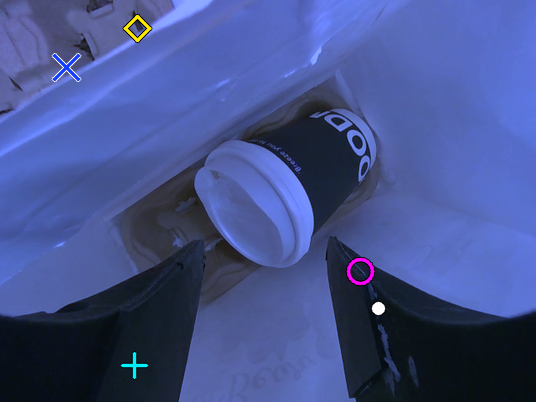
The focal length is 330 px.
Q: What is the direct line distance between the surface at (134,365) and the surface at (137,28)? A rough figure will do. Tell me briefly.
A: 10 inches
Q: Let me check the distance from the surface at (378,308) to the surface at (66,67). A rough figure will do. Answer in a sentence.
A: They're about 11 inches apart.
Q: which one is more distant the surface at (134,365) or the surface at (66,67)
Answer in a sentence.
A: The surface at (66,67) is the more distant one.
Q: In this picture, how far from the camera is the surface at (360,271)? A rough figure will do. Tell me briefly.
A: Roughly 4 inches from the viewpoint.
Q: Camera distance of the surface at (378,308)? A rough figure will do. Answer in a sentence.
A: It's 3 inches away.
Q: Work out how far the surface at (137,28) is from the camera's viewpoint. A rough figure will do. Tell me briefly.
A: 10 inches.
